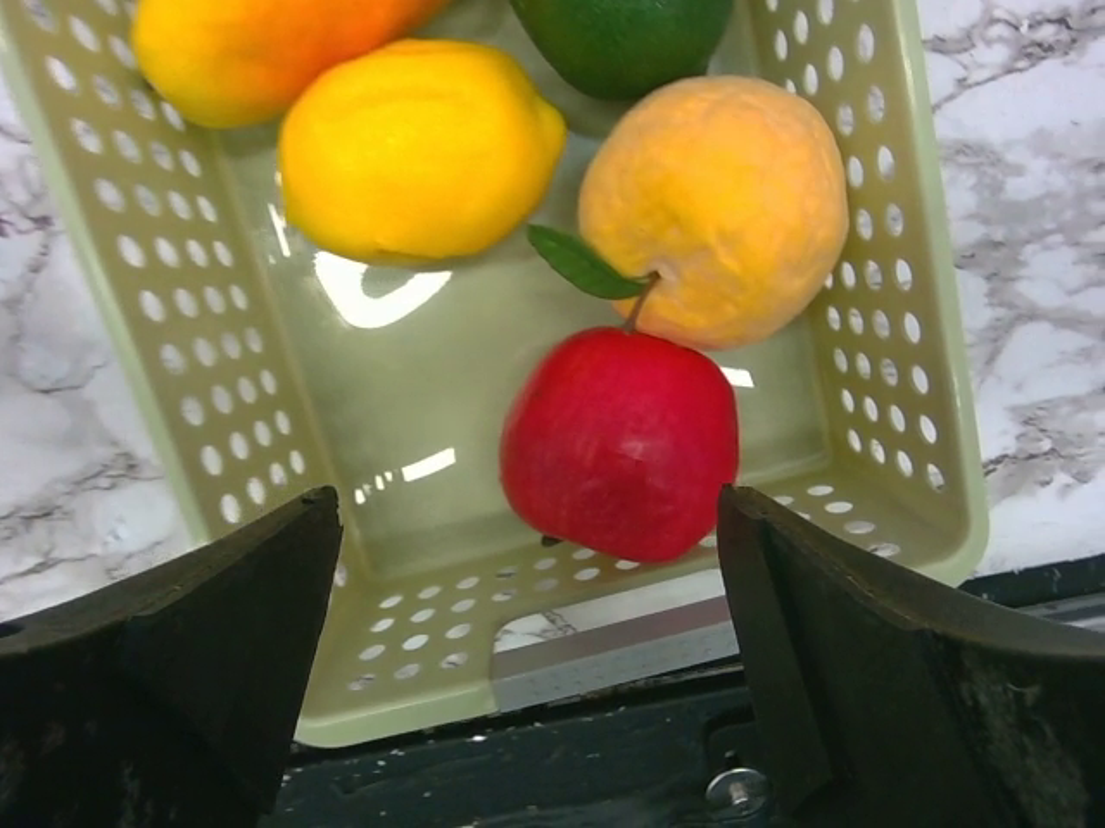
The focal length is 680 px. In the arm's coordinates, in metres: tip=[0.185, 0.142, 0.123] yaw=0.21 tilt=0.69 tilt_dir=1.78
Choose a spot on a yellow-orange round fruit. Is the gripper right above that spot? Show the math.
Yellow-orange round fruit: at (726, 207)
Where the gripper would land: (538, 461)
Offset right in the image ≈ 0.048 m
Offset up in the image ≈ 0.066 m
Image right, in the arm's axes = (cos(yaw), sin(yaw)) = (cos(0.21), sin(0.21)) = (0.978, 0.208)
Image up, in the arm's axes = (-sin(yaw), cos(yaw)) = (-0.208, 0.978)
Move = offset right · image right + offset up · image up = 0.048 · (0.978, 0.208) + 0.066 · (-0.208, 0.978) = (0.033, 0.075) m
Goal = tip + move = (0.185, 0.142) + (0.033, 0.075) = (0.218, 0.217) m
Distance to move = √(0.033² + 0.075²) = 0.082 m
Lined up (within 0.02 m)? 0.082 ≥ 0.02, so no
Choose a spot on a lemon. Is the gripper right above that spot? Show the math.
Lemon: at (415, 147)
Where the gripper would land: (538, 461)
Offset right in the image ≈ -0.032 m
Offset up in the image ≈ 0.087 m
Image right, in the arm's axes = (cos(yaw), sin(yaw)) = (cos(0.21), sin(0.21)) = (0.978, 0.208)
Image up, in the arm's axes = (-sin(yaw), cos(yaw)) = (-0.208, 0.978)
Move = offset right · image right + offset up · image up = -0.032 · (0.978, 0.208) + 0.087 · (-0.208, 0.978) = (-0.049, 0.078) m
Goal = tip + move = (0.185, 0.142) + (-0.049, 0.078) = (0.136, 0.220) m
Distance to move = √((-0.049)² + 0.078²) = 0.092 m
Lined up (within 0.02 m)? 0.092 ≥ 0.02, so no
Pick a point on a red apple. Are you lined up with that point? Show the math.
Red apple: at (618, 440)
Where the gripper would land: (538, 461)
Offset right in the image ≈ 0.022 m
Offset up in the image ≈ 0.008 m
Image right, in the arm's axes = (cos(yaw), sin(yaw)) = (cos(0.21), sin(0.21)) = (0.978, 0.208)
Image up, in the arm's axes = (-sin(yaw), cos(yaw)) = (-0.208, 0.978)
Move = offset right · image right + offset up · image up = 0.022 · (0.978, 0.208) + 0.008 · (-0.208, 0.978) = (0.020, 0.012) m
Goal = tip + move = (0.185, 0.142) + (0.020, 0.012) = (0.205, 0.154) m
Distance to move = √(0.020² + 0.012²) = 0.023 m
Lined up (within 0.02 m)? 0.023 ≥ 0.02, so no
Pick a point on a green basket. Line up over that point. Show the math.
Green basket: at (225, 397)
Where the gripper would land: (538, 461)
Offset right in the image ≈ -0.095 m
Offset up in the image ≈ 0.018 m
Image right, in the arm's axes = (cos(yaw), sin(yaw)) = (cos(0.21), sin(0.21)) = (0.978, 0.208)
Image up, in the arm's axes = (-sin(yaw), cos(yaw)) = (-0.208, 0.978)
Move = offset right · image right + offset up · image up = -0.095 · (0.978, 0.208) + 0.018 · (-0.208, 0.978) = (-0.097, -0.002) m
Goal = tip + move = (0.185, 0.142) + (-0.097, -0.002) = (0.088, 0.140) m
Distance to move = √((-0.097)² + (-0.002)²) = 0.097 m
Lined up already (within 0.02 m)? 0.097 ≥ 0.02, so no
